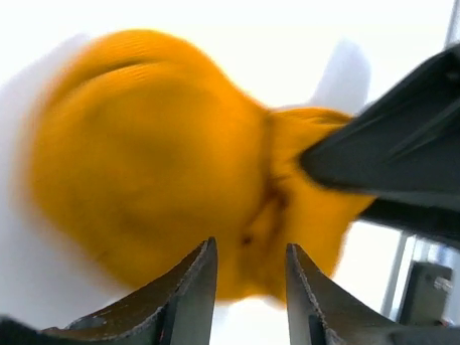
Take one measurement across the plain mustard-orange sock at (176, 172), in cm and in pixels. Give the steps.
True size ≈ 12.5 cm
Edges: (38, 109), (340, 248)
Size in pixels = √((340 - 38)² + (248 - 109)²) = 332 px
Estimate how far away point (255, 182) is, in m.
0.164
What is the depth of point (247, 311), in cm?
19.3
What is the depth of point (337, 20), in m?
0.205
